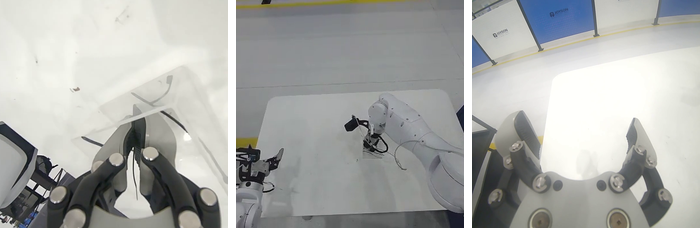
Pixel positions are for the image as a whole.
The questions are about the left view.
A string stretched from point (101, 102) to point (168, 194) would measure 9.2 cm.
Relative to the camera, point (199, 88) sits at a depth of 9.3 cm.
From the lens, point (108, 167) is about 8.3 cm away.
